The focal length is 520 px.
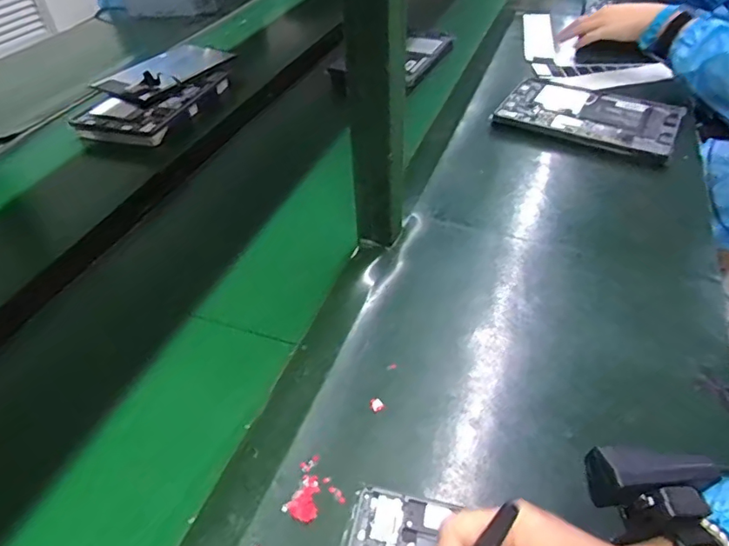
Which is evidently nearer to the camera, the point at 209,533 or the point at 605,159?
the point at 209,533

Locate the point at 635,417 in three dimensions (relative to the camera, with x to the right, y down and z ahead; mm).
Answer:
(237, 127, 452)

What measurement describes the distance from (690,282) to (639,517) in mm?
350

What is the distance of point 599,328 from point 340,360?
262mm

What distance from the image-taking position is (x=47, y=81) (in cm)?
150.0

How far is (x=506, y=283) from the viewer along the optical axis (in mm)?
561

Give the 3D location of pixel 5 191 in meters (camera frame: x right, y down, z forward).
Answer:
(-0.599, -0.136, 0.862)

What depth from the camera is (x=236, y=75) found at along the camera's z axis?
170.7 cm

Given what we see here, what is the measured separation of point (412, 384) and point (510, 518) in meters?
0.211

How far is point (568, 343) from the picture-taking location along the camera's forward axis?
0.503 meters

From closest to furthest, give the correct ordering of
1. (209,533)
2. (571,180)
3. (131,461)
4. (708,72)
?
(209,533) < (131,461) < (571,180) < (708,72)

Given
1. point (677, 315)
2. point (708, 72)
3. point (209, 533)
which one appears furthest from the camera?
point (708, 72)

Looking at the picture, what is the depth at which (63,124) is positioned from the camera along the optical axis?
0.841 metres

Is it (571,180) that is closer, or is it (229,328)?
(229,328)

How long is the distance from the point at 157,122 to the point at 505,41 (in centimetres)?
72.9

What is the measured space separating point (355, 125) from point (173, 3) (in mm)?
1020

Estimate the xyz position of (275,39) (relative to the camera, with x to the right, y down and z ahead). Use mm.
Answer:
(-284, -744, 1645)

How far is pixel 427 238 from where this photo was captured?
2.008 ft

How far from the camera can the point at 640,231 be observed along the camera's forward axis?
624 millimetres

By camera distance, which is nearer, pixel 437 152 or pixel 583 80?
pixel 437 152

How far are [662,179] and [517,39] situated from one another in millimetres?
560

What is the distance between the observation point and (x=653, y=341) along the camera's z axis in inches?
20.00

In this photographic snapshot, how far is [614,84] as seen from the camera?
91.7cm
